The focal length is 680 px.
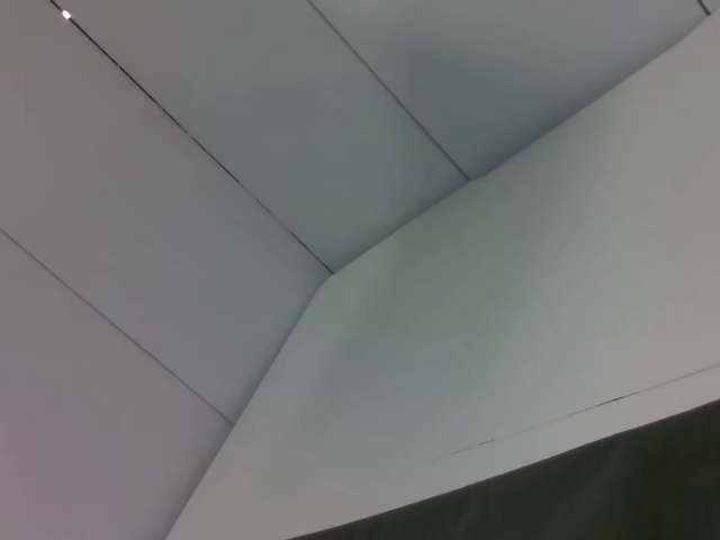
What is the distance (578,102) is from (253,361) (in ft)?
2.173

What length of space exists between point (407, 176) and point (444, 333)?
17.86 inches

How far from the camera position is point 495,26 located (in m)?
0.927

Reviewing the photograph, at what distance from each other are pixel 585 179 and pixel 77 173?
758 mm

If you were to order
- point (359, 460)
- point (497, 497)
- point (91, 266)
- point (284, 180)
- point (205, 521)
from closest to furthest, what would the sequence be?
1. point (497, 497)
2. point (359, 460)
3. point (205, 521)
4. point (91, 266)
5. point (284, 180)

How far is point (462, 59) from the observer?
3.183 ft

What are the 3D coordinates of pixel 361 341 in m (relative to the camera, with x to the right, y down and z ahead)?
(-0.005, 0.092, 0.931)

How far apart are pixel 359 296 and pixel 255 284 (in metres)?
0.229

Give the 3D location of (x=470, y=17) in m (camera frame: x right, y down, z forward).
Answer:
(0.142, -0.347, 0.929)

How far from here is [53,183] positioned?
40.75 inches

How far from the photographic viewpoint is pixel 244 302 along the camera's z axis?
120.0 cm

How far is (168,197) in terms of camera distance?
3.807ft

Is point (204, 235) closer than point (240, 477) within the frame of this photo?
No

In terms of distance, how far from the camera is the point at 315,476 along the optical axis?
2.373ft

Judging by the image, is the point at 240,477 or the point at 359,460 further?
the point at 240,477

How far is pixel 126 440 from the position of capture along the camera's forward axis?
0.987 m

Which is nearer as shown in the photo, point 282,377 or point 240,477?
point 240,477

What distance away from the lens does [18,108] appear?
3.399 ft

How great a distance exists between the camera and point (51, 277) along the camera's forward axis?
0.991 meters

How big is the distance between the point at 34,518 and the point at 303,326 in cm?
52.2

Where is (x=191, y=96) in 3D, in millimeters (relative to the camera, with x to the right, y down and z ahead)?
(-290, -296, 1142)

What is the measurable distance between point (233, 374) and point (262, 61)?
50.7 cm

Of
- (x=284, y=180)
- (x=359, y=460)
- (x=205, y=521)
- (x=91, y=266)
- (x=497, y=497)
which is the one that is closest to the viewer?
(x=497, y=497)
